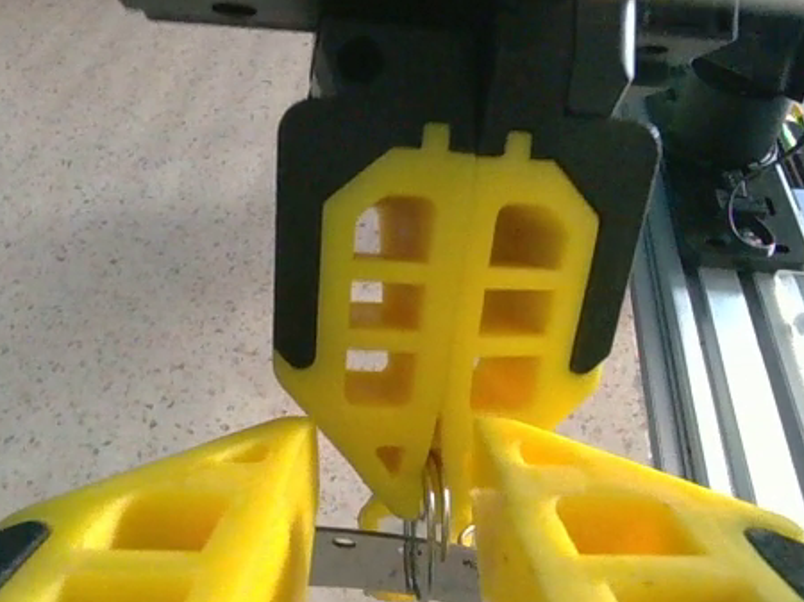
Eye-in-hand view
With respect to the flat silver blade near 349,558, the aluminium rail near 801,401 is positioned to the right in the frame.
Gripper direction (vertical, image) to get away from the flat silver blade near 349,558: up.
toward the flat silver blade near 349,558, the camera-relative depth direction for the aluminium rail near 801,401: closer
